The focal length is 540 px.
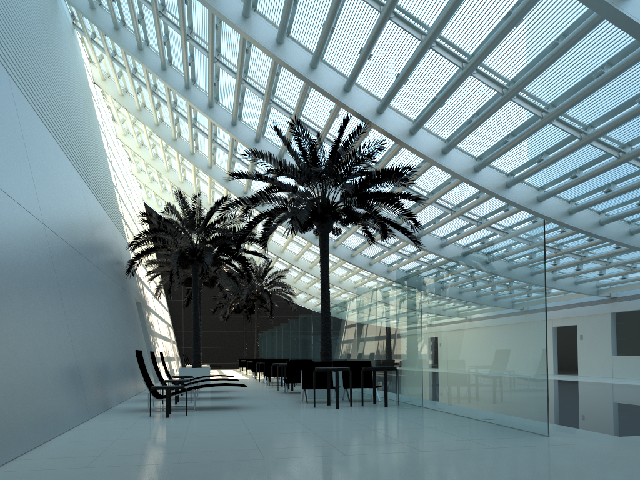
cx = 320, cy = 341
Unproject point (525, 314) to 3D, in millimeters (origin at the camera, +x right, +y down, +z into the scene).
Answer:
(2664, -354, 7048)

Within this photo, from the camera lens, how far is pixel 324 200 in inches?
528

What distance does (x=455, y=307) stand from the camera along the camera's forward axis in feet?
29.6

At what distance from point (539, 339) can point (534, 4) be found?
5.62m

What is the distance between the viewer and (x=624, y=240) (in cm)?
1474

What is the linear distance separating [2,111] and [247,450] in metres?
6.36

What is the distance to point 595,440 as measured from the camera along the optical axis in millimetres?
6298

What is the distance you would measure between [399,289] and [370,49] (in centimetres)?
527

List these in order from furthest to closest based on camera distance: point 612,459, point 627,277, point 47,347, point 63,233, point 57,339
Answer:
point 627,277
point 63,233
point 57,339
point 47,347
point 612,459

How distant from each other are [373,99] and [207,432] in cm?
984

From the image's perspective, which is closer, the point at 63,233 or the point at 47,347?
the point at 47,347

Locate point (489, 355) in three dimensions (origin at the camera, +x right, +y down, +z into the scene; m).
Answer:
(2.48, 0.20, 7.96)

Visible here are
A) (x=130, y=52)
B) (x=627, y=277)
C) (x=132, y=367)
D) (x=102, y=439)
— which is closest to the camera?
(x=102, y=439)

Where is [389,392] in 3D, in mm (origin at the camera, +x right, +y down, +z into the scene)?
(1571, 1169, 12393)

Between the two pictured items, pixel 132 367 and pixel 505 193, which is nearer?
pixel 505 193

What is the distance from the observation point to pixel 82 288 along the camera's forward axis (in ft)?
35.5

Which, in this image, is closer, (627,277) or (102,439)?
(102,439)

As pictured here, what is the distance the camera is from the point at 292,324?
2433 cm

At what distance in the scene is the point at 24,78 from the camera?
10034mm

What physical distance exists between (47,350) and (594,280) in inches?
752

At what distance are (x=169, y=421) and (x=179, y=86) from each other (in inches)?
558

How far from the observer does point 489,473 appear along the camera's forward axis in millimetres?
4605

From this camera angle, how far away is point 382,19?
34.3 feet
